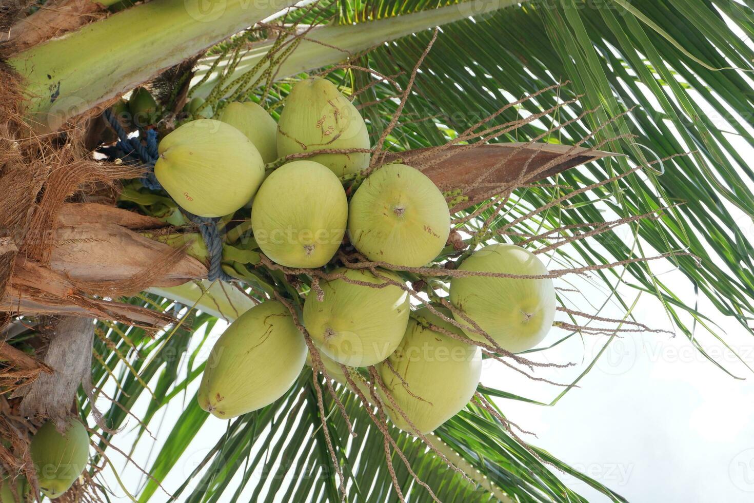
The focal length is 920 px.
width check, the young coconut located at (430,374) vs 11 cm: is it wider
yes

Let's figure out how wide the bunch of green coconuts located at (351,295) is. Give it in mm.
The real-world width of the bunch of green coconuts located at (351,295) is close to 616 mm.

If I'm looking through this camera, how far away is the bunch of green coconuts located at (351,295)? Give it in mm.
The bunch of green coconuts located at (351,295) lies at roughly 1438 mm from the camera.

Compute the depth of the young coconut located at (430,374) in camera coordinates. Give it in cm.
Measured from the camera, the young coconut located at (430,374) is 150.1 cm away.

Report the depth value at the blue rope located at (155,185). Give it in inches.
The blue rope located at (155,185) is at a depth of 60.6 in.

